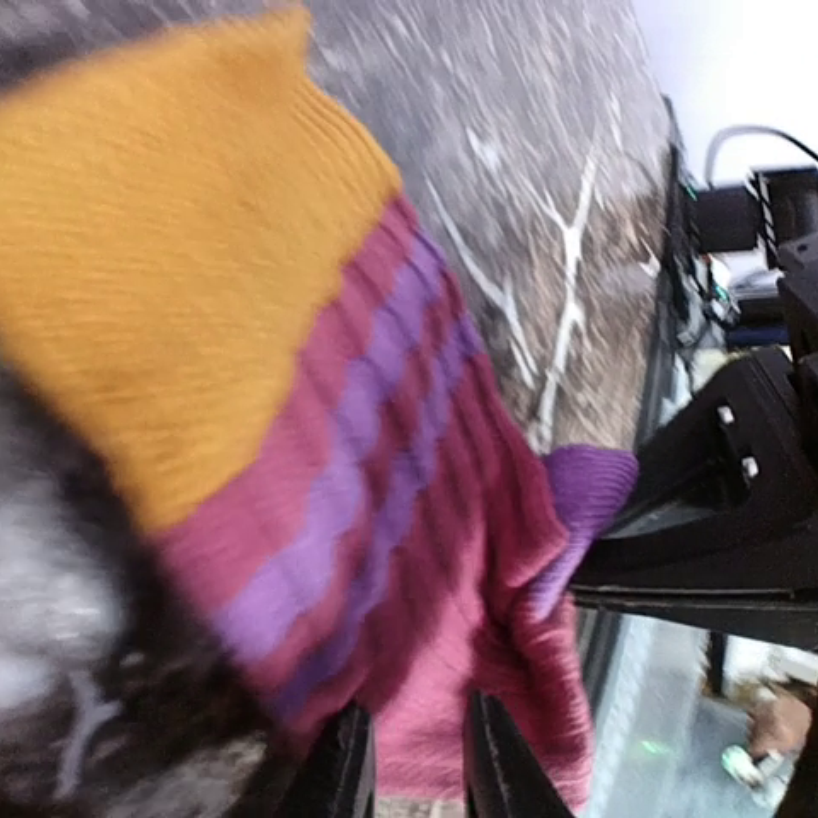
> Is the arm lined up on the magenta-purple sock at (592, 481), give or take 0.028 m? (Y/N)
N
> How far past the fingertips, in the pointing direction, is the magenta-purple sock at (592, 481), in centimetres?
5.1
